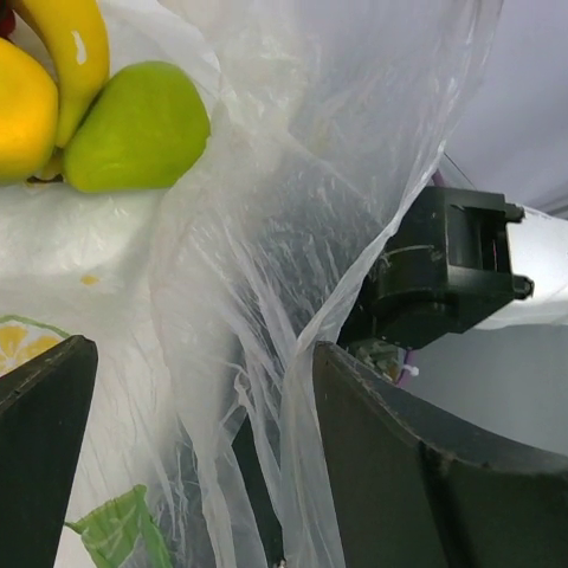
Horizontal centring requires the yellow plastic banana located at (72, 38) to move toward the right.
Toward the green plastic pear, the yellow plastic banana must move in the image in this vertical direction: down.
